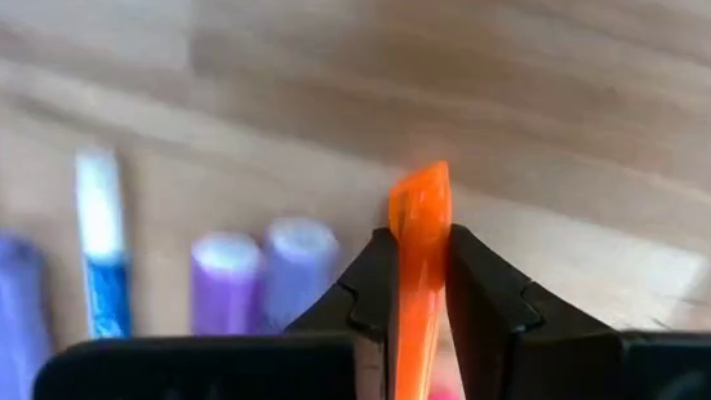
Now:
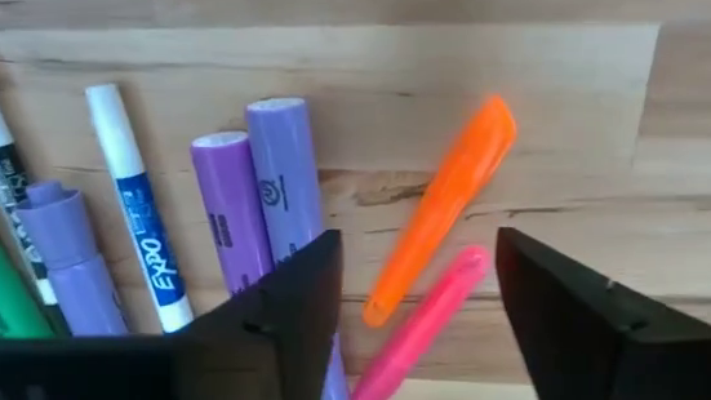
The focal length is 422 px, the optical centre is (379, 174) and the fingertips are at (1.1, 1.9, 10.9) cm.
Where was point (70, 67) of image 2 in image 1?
[64, 120]
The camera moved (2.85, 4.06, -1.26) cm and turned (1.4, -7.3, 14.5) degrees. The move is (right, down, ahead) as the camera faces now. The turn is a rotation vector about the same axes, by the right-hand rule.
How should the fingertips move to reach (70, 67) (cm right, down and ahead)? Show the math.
In image 1: (64, 120)
Lens distortion: small
Without the rotation = (64, 120) rotated by (-1.4, 7.3, -14.5) degrees = (139, 202)
Parallax in y = 202 - 67 = 135 px
Pixels from centre = 202 - 174 = 28 px
Depth = (focal length * move down - pixels from centre * move ahead) / parallax = (422 * 4.06 - 28 * (-1.26)) / 135 = (1713.32 - (-35.28)) / 135 = 1748.6 / 135 = 13.0 cm
Right of the camera: about -9.7 cm
Down from the camera: about -3.4 cm
Offset = (right, down, depth) - fingertips = (-9.7, -3.4, 13.0) - (1.1, 1.9, 10.9) = (-10.8, -5.3, 2.1) cm
Between the fingers? no
